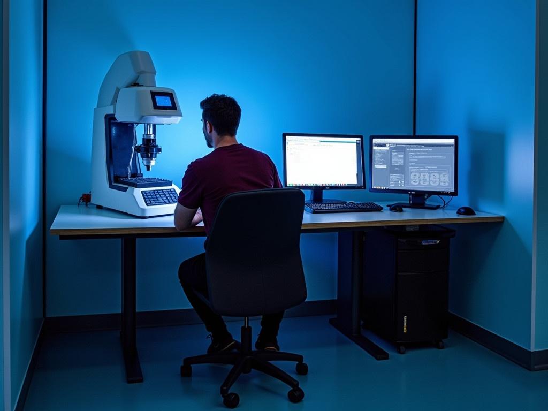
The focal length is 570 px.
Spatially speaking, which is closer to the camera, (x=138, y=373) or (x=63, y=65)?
(x=138, y=373)

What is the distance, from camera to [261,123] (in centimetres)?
341

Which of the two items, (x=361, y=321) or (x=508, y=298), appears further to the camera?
(x=361, y=321)

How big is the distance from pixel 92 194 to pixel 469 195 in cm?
202

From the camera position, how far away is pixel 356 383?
2520mm

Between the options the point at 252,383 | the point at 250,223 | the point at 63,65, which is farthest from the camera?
the point at 63,65

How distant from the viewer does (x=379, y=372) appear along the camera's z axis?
265 cm

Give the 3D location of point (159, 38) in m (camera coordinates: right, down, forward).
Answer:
(-0.64, -0.93, 3.20)

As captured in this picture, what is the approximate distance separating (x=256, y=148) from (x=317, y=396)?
61.9 inches

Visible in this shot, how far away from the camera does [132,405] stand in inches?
90.4

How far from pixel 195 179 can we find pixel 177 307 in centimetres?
131

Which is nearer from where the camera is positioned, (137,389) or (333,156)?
(137,389)

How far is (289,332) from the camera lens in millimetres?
3227

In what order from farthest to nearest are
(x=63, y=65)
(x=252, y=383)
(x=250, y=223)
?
1. (x=63, y=65)
2. (x=252, y=383)
3. (x=250, y=223)

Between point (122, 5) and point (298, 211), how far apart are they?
1.73 m

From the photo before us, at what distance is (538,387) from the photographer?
8.16ft

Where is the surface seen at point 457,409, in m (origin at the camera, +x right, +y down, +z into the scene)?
(0.74, 0.82, 2.29)

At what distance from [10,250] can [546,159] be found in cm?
232

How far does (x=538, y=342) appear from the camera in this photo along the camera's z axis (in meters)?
2.69

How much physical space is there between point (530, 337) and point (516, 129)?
3.26 feet

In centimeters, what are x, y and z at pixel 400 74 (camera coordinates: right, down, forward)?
(81, -84, 365)

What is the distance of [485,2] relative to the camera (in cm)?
297

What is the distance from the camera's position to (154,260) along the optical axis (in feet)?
10.9
